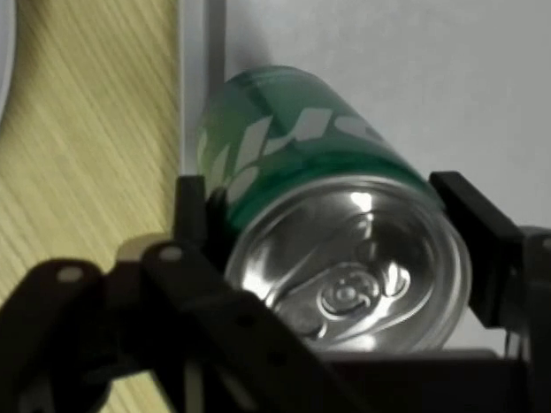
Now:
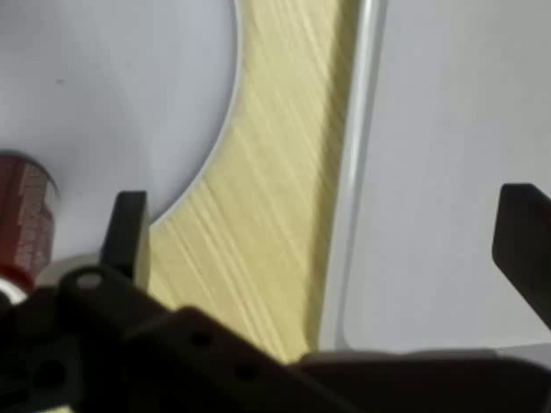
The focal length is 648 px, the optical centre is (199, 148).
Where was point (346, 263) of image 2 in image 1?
hidden
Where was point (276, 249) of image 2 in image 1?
hidden
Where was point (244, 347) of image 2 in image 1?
on the gripper
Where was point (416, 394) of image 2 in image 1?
on the gripper
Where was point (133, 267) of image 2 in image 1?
on the gripper
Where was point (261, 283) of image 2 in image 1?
hidden
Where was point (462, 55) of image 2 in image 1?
out of view
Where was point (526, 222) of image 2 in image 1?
on the gripper
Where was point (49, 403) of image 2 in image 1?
on the gripper
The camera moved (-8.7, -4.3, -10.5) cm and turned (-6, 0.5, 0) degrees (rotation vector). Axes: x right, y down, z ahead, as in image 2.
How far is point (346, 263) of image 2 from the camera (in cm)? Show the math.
In image 1: hidden, so can't triangulate
Estimated depth ≈ 41.4 cm
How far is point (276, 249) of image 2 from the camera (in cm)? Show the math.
In image 1: hidden, so can't triangulate
Estimated depth ≈ 40.5 cm
